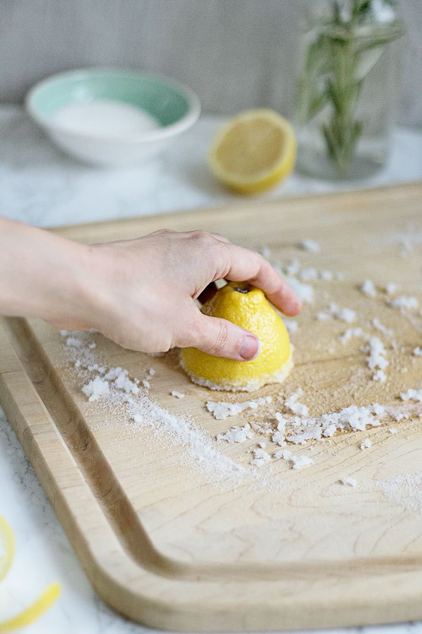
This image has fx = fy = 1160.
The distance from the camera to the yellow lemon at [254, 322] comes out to 63.5 cm.
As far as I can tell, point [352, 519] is 56.1 cm from the camera.
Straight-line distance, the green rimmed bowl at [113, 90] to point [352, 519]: 43.0 cm.
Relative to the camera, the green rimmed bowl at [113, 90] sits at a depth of 86.8 cm.
